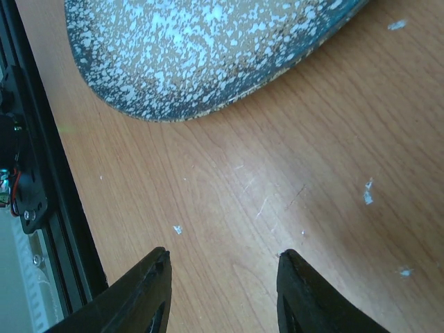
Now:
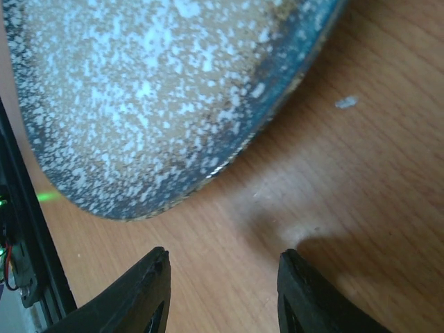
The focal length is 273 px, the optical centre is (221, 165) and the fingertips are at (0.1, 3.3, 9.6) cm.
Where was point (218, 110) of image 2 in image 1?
[292, 25]
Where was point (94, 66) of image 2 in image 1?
out of view
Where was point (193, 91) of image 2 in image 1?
[266, 13]
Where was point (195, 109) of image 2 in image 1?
[267, 27]
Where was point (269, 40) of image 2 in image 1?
out of view
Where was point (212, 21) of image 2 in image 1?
out of view
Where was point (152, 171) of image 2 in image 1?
[214, 79]
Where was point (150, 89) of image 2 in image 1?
[221, 13]
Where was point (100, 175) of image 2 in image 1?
[152, 90]
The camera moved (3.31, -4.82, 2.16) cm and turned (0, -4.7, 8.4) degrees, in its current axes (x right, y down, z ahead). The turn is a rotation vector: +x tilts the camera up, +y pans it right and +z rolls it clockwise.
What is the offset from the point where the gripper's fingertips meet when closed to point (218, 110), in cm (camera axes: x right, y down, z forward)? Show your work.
Same point in image 1: (292, 25)
Lens distortion: small
With the camera's turn undone = (292, 25) rotated by (0, 4.7, -8.4) degrees = (294, 11)
Parallax in y = 11 - 110 = -99 px
Pixels from centre = 11 - 165 = -154 px
Depth = (focal length * move down - pixels from centre * move ahead) / parallax = (273 * (-4.82) - (-154) * 2.16) / (-99) = (-1315.86 - (-332.64)) / (-99) = -983.22 / (-99) = 9.9 cm
Right of the camera = (x - centre x) * depth / focal length = (218 - 221) * 9.9 / 273 = -0.1 cm
Down from the camera = (y - centre y) * depth / focal length = (110 - 165) * 9.9 / 273 = -2.0 cm
From the fingertips = (right, down, depth) - fingertips = (-0.1, -2.0, 9.9) - (0.1, 3.3, 9.6) = (-0.2, -5.3, 0.3) cm
Would the fingertips close on that exact spot? no
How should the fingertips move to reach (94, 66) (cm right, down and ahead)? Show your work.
Same point in image 1: out of view, so can't triangulate
Estimated depth ≈ 16.0 cm
Right of the camera ≈ -7.6 cm
Down from the camera ≈ -5.9 cm
From the fingertips = (right, down, depth) - fingertips = (-7.6, -5.9, 16.0) - (0.1, 3.3, 9.6) = (-7.7, -9.2, 6.4) cm
Would the fingertips close on that exact spot? no
